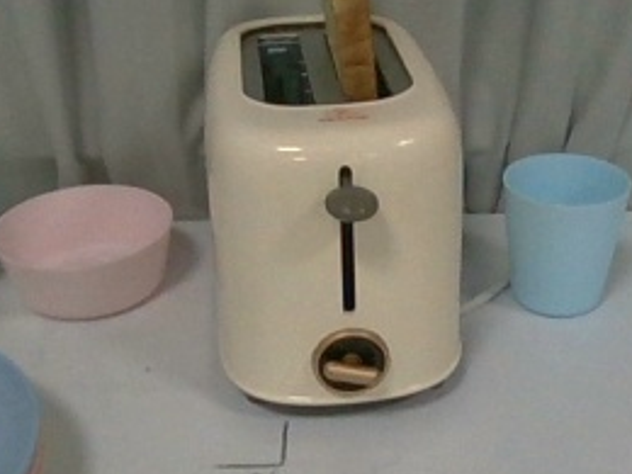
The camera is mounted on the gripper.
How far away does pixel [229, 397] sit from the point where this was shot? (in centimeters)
53.5 cm

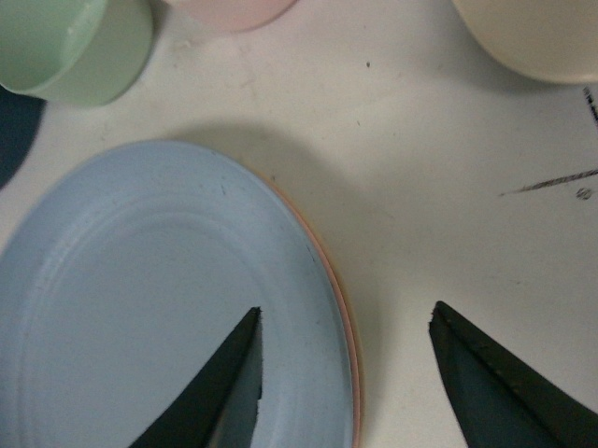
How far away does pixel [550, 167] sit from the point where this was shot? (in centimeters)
14.8 cm

